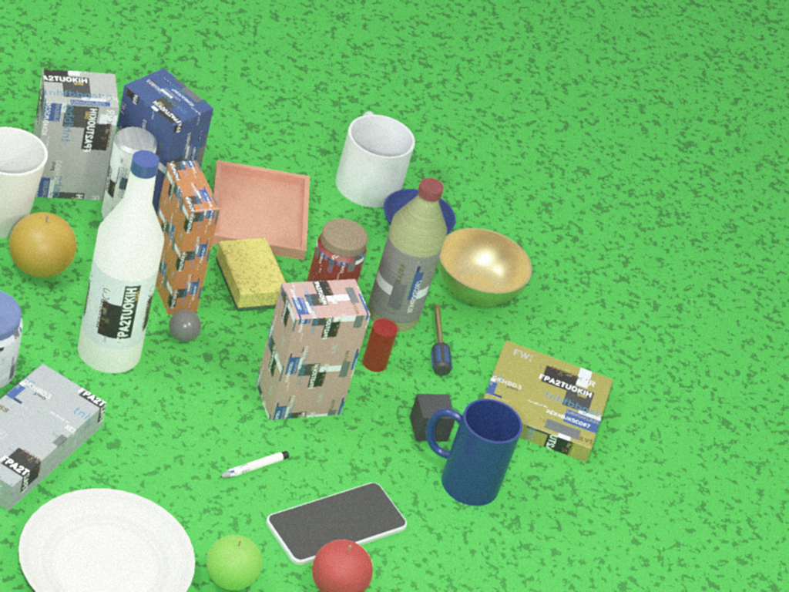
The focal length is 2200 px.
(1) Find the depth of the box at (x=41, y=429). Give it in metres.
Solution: 2.46
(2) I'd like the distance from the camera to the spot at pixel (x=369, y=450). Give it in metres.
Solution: 2.61
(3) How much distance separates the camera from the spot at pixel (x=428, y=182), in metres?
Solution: 2.66
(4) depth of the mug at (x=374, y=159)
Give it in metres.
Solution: 2.89
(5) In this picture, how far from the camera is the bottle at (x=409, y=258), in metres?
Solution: 2.69
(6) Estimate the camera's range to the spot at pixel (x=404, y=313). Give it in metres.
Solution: 2.75
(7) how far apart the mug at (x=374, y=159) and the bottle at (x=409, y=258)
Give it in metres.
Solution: 0.24
